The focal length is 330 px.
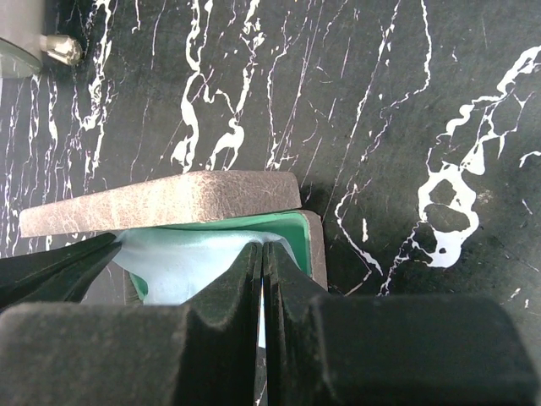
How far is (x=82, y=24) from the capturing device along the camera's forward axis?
318mm

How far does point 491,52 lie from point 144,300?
241 millimetres

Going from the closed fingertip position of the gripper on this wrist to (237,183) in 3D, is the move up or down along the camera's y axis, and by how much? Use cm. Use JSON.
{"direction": "up", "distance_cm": 2.5}

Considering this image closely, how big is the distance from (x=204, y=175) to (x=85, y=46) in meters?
0.294

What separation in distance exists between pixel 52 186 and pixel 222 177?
1.098ft

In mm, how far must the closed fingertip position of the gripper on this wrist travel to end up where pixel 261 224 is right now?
16

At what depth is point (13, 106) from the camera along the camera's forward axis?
1.398ft

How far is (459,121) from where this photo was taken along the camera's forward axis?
13.5cm

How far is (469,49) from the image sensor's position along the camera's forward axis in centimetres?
13.3

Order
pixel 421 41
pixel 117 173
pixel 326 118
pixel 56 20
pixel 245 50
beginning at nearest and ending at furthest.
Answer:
pixel 421 41 < pixel 326 118 < pixel 245 50 < pixel 117 173 < pixel 56 20

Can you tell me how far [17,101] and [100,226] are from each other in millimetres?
404

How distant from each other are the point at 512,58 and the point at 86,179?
33.1 centimetres

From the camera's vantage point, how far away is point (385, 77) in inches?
5.98

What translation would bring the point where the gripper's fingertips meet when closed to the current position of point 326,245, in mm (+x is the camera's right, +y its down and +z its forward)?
(37, 4, 21)

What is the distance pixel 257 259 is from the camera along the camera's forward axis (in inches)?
5.07

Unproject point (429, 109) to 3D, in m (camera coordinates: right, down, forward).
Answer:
(0.068, -0.041, 0.141)

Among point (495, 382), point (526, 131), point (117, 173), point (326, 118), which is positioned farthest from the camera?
point (117, 173)

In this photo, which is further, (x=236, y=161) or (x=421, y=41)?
(x=236, y=161)

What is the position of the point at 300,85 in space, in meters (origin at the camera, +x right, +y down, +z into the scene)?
(0.016, -0.065, 0.178)

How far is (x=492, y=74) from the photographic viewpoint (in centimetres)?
12.8

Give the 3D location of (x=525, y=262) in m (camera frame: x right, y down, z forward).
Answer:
(0.095, 0.021, 0.123)

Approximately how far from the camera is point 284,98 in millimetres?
184

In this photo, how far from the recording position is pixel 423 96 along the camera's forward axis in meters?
0.143

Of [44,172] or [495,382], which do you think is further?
[44,172]

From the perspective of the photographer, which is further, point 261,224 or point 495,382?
point 261,224

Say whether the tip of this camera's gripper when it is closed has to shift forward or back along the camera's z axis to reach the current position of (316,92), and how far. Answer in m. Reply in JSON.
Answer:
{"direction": "forward", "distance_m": 0.023}

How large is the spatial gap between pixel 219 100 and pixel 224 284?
0.150 m
